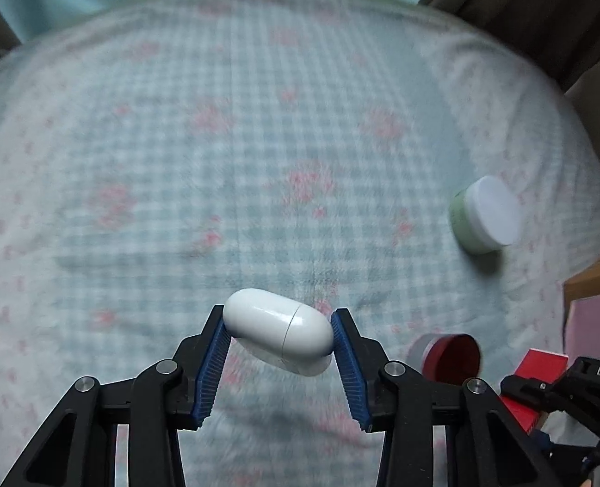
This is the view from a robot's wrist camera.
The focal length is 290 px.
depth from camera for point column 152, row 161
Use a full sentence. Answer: The camera is separated from point column 152, row 161 by 0.215 m.
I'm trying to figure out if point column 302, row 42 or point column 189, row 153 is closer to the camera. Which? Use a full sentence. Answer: Comparing point column 302, row 42 with point column 189, row 153, the nearer to the camera is point column 189, row 153.
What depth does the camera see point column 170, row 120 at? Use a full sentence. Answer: Point column 170, row 120 appears at a camera distance of 0.228 m.
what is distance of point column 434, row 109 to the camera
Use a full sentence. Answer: The estimated depth of point column 434, row 109 from the camera is 0.287 m.
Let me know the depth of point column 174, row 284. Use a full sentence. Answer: In this image, the depth of point column 174, row 284 is roughly 0.193 m.
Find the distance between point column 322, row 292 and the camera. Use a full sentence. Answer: The photo places point column 322, row 292 at a depth of 0.211 m.
